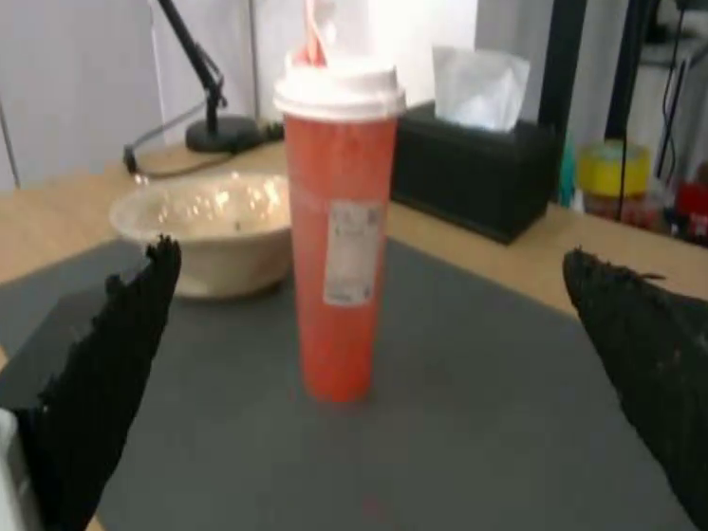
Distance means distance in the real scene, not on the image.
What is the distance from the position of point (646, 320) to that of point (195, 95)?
122.9 cm

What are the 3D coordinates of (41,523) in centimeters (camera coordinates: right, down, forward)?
(-5.0, 3.1, 7.2)

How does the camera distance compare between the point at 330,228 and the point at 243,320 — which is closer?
the point at 330,228

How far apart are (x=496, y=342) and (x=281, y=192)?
26.3cm

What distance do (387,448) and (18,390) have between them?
0.937 feet

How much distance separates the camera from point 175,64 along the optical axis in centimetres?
120.5

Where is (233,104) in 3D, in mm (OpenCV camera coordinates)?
(-291, -291, 1092)

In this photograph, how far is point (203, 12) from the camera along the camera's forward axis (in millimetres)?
1077

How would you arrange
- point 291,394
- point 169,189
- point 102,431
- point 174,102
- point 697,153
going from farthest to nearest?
point 697,153 > point 174,102 > point 169,189 > point 291,394 > point 102,431

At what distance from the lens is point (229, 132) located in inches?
34.21

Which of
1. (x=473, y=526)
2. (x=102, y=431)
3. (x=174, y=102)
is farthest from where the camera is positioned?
(x=174, y=102)

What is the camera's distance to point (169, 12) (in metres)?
0.876

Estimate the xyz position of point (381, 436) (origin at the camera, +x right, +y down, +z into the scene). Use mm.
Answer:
(19, 94, 341)

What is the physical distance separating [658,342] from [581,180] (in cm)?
87.9

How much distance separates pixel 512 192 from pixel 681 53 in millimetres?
1387

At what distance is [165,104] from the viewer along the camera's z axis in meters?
1.285

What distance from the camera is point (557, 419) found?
357mm

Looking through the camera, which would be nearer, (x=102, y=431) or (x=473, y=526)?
(x=102, y=431)

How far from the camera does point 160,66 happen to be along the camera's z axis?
1.252 m

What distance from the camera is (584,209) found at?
87.9 centimetres

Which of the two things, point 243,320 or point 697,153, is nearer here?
point 243,320

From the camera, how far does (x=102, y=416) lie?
0.085 metres

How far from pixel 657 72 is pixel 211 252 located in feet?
5.246
